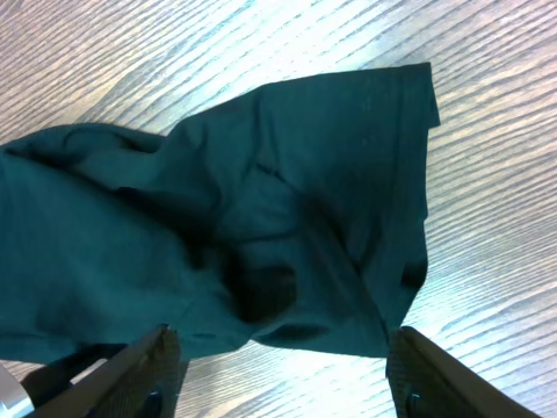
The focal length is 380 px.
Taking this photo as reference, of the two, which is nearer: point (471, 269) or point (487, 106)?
point (487, 106)

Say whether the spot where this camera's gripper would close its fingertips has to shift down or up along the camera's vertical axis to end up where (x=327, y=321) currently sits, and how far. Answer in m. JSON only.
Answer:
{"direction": "down", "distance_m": 0.050}

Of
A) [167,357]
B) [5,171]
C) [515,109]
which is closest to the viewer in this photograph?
[167,357]

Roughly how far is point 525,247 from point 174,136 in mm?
272

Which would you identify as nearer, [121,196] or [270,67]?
[270,67]

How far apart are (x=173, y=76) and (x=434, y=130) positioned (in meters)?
0.19

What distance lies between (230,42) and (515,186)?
229mm

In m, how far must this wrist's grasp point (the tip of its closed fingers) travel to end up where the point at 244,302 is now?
0.20

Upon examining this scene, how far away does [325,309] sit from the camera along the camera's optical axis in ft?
0.93

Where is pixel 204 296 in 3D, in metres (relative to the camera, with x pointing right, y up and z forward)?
(-0.053, -0.063, 0.272)

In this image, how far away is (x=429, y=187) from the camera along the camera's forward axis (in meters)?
0.28

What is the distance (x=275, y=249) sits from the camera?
290 millimetres

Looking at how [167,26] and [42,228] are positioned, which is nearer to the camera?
[167,26]

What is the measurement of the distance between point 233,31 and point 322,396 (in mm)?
305

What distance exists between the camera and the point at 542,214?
269 mm

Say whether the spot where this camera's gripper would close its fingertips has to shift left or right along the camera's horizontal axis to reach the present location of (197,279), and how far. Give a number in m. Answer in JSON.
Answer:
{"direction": "left", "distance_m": 0.059}

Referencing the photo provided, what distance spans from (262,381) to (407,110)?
254mm

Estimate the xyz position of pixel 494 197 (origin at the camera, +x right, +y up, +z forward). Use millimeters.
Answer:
(157, 8, 270)

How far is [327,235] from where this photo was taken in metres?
0.29

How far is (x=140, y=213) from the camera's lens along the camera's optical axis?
0.29m

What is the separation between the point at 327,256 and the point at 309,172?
65mm

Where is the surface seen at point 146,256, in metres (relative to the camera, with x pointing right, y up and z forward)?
(-0.097, -0.035, 0.278)

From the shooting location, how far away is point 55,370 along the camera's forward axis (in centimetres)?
24.2

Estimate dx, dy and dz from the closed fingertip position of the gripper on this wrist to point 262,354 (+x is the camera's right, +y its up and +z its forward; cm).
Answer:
(-1.4, -9.2, 23.1)

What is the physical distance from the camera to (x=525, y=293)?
28.4 cm

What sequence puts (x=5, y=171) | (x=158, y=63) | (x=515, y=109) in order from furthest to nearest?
(x=5, y=171) > (x=158, y=63) > (x=515, y=109)

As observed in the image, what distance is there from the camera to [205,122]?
276 mm
